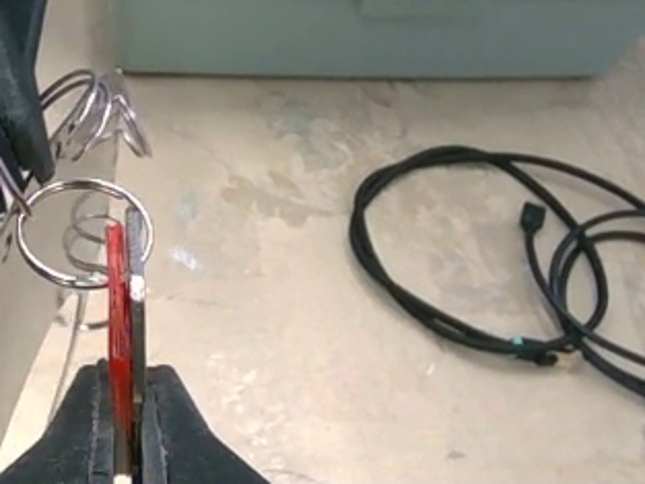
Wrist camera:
The actual distance between the spot at (610, 318) and the spot at (423, 357) is close to 137 mm.
The distance of the spot at (594, 287) from the spot at (5, 192) is about 555 mm.
The spot at (423, 357) is at a depth of 561 mm.
Depth-wise, of the spot at (5, 192) and the spot at (301, 373), the nearer is the spot at (5, 192).
The spot at (594, 287) appears at a camera distance of 630 mm.
